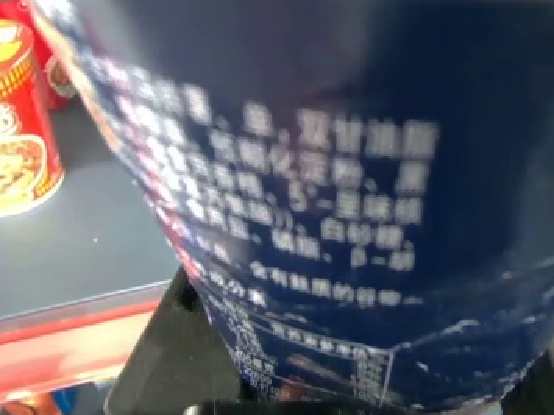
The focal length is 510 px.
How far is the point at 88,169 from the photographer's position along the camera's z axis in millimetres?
387

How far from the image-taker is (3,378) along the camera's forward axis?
0.293 metres

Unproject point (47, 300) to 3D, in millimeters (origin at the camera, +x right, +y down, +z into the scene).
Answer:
(-130, 53, 308)

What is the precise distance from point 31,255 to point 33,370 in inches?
2.89

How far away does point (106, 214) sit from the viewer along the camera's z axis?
0.352 m

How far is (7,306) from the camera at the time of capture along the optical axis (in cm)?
30.7

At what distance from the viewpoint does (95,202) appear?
361 millimetres

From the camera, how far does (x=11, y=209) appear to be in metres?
0.356

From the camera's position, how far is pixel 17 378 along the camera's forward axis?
0.968ft

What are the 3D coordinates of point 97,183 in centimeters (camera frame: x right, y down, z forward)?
(-12.6, -1.8, 37.5)

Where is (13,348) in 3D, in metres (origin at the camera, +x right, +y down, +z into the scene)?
(-0.137, 0.074, 0.284)

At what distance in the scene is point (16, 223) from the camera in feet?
1.154

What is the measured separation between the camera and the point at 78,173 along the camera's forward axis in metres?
0.383
